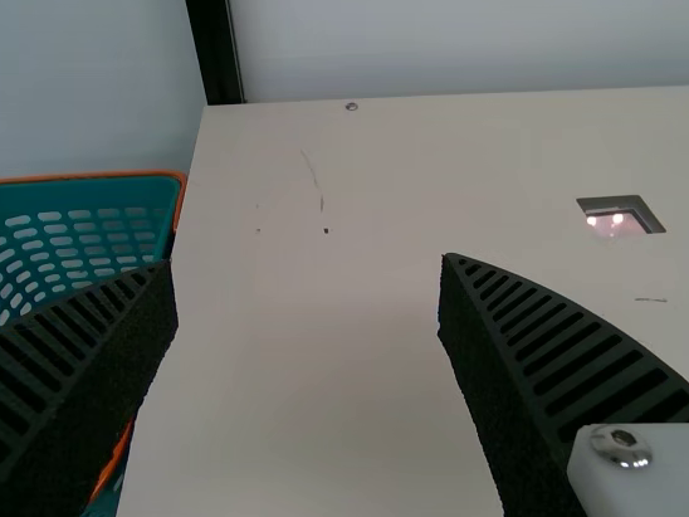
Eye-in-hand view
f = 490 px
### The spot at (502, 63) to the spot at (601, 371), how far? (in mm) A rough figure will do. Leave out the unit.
613

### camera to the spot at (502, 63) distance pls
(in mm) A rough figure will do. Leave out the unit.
617

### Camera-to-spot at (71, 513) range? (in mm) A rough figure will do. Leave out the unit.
86

